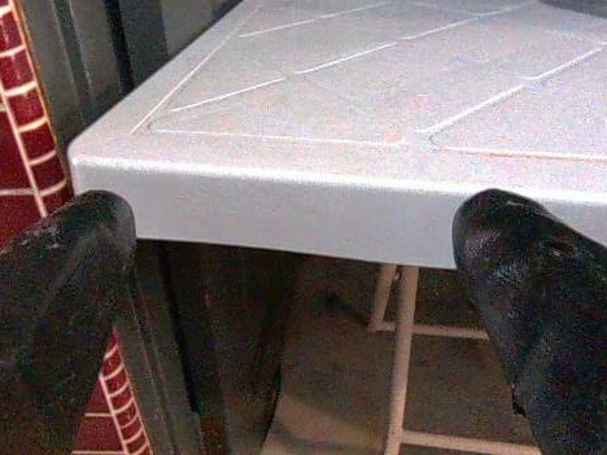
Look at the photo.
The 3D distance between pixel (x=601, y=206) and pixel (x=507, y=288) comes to 15.8 cm.
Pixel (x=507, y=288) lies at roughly 8.6 cm from the camera.
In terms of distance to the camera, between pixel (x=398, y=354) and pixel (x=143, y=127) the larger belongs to pixel (x=398, y=354).
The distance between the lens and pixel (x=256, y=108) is 29.9 cm.
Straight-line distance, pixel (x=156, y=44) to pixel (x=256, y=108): 13.3 cm.
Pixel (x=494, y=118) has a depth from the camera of 27.9 cm.
